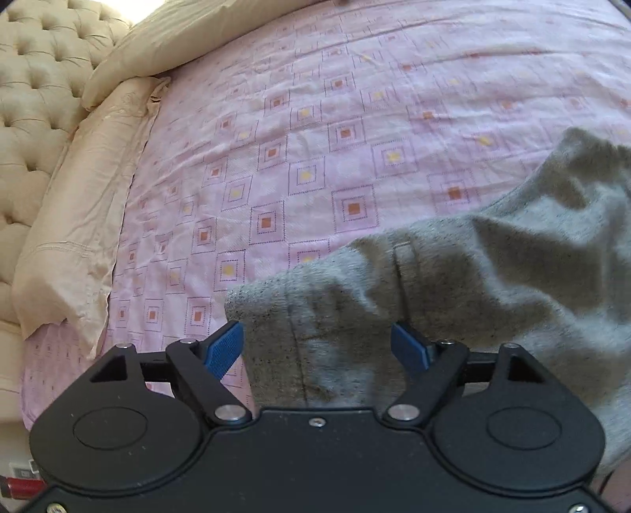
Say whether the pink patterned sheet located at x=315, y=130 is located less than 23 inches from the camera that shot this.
Yes
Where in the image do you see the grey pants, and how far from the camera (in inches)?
x=492, y=284, 5.9 inches
